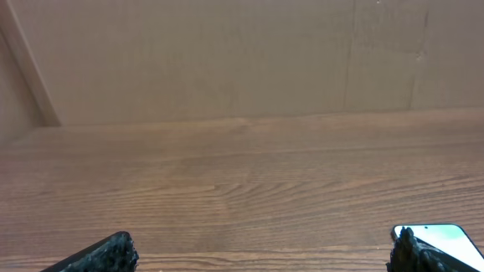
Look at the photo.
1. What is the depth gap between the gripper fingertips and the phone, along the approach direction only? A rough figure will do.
149 millimeters
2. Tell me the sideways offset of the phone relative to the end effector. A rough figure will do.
191 millimeters to the right
